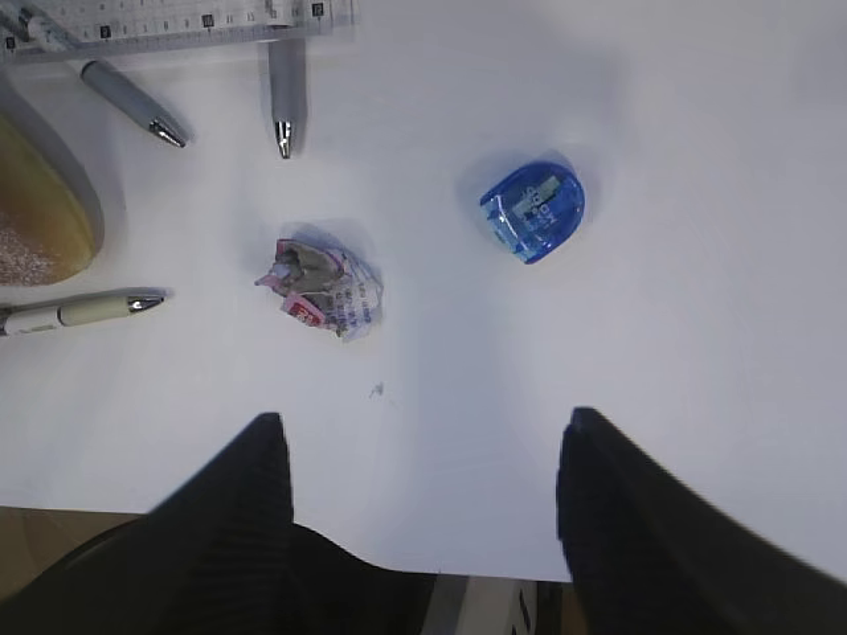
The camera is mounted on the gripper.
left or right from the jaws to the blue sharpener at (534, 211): right
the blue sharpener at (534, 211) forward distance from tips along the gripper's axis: 0.157 meters
